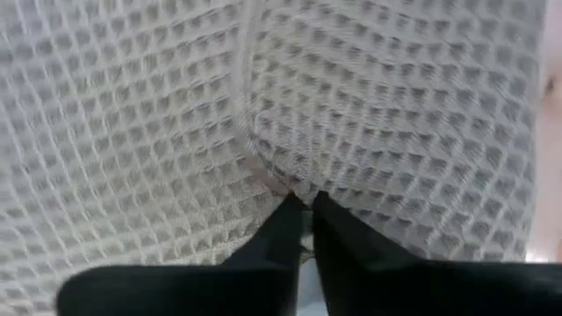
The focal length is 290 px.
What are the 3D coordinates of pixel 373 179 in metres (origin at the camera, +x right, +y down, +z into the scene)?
(0.034, 0.008, 0.105)

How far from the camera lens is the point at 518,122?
0.101 m

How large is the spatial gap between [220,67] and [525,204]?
124mm

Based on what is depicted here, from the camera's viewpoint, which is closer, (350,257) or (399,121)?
(350,257)

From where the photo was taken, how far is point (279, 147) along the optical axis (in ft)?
0.333

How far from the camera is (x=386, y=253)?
0.062m

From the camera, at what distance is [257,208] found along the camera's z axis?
4.27 inches

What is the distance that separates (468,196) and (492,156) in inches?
0.65

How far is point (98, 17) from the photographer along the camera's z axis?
0.306ft

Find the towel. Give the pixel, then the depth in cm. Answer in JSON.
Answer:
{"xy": [295, 187], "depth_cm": 10.5}

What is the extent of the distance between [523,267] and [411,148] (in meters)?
0.072

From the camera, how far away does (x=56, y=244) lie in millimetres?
108

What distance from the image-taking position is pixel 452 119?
0.100 meters

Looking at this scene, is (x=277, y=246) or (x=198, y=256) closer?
(x=277, y=246)

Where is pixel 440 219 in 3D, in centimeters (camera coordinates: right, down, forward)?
(5.9, 2.3, 10.4)

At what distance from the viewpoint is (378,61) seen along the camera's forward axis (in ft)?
0.320

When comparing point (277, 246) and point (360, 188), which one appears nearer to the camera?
point (277, 246)

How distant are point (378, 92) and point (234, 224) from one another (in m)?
0.071
